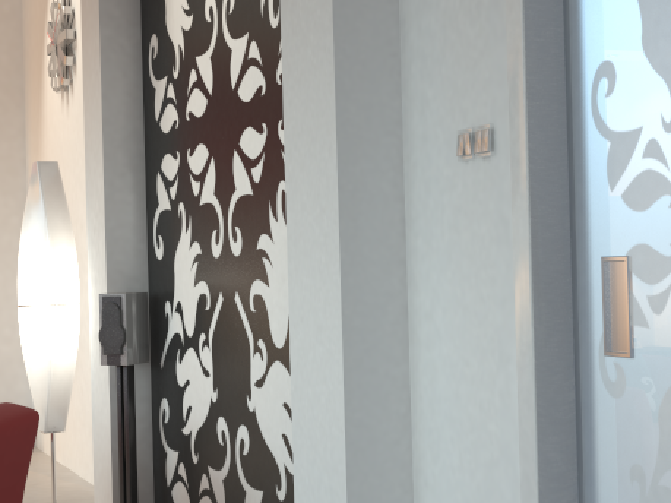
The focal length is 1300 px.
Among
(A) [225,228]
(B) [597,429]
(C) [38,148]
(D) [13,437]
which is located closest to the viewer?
(B) [597,429]

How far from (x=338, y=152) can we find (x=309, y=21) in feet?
1.39

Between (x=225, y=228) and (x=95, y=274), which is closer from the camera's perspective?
(x=225, y=228)

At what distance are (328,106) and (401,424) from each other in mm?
897

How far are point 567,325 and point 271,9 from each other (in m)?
2.00

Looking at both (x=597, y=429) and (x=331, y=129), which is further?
(x=331, y=129)

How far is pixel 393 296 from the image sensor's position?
3.56 m

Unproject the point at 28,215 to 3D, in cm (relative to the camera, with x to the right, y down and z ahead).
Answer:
(-155, -18, 655)

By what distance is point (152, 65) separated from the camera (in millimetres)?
5993

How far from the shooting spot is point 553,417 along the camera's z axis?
2.96m

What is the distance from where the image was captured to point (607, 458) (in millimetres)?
2873

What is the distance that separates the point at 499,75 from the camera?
3092mm

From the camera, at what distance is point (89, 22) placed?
6281mm

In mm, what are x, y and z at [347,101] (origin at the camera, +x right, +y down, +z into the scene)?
(32, -407, 3517)

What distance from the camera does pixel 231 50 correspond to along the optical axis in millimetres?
4934

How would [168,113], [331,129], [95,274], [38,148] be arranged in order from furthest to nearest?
[38,148] → [95,274] → [168,113] → [331,129]

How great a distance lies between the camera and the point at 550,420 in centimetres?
295

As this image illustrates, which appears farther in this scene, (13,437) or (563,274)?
(13,437)

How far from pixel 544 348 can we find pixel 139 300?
3297mm

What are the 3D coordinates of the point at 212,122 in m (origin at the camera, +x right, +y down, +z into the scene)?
(-0.49, -0.52, 5.17)

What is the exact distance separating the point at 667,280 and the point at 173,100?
11.2 ft

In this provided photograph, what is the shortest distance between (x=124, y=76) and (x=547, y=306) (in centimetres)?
363

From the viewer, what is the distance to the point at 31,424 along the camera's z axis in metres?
4.80
